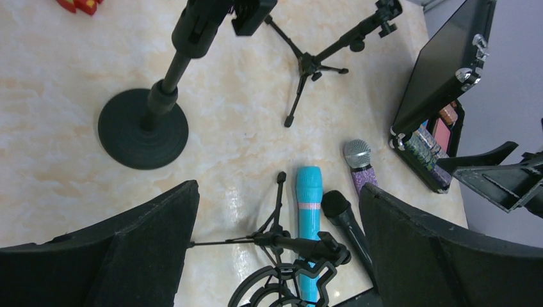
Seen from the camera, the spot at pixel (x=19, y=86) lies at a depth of 31 centimetres.
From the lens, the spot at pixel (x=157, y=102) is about 25 centimetres away.
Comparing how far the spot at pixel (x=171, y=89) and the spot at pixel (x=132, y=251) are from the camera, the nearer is the spot at pixel (x=132, y=251).
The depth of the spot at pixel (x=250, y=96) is 47 centimetres.
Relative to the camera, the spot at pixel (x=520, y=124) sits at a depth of 71 centimetres.
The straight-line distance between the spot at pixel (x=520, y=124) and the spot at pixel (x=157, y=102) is 87 centimetres.
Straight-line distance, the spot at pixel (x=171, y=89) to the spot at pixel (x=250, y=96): 24 centimetres.
